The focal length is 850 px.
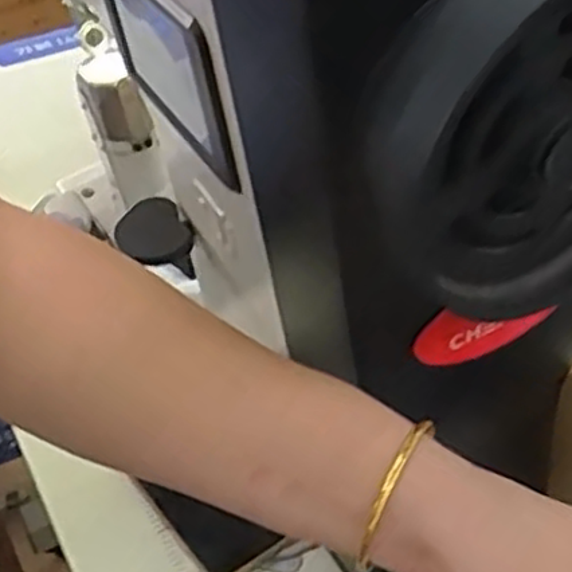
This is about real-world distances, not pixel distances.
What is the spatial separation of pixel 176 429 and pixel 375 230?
0.10 metres

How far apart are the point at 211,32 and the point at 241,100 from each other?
0.03 meters

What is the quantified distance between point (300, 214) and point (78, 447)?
0.429ft

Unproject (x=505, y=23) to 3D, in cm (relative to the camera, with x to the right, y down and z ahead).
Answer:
(5.8, -6.9, 23.4)

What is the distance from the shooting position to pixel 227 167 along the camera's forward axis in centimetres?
36.7

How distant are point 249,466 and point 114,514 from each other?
306mm

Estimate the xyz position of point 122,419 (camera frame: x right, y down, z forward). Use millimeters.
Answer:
(-62, 51, 317)

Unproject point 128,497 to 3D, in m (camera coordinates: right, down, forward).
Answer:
(-0.112, 0.150, 0.588)

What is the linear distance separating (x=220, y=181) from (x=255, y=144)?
61mm

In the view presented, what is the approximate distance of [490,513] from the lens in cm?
28.3

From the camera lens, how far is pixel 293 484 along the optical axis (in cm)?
30.3

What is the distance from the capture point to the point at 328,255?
0.33m

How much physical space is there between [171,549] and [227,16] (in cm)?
38.6

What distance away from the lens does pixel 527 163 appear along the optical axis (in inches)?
10.00

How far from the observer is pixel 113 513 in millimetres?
580

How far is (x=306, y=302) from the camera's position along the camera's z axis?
1.221 ft

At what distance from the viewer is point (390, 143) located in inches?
10.07

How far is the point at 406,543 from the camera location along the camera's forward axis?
0.942 ft
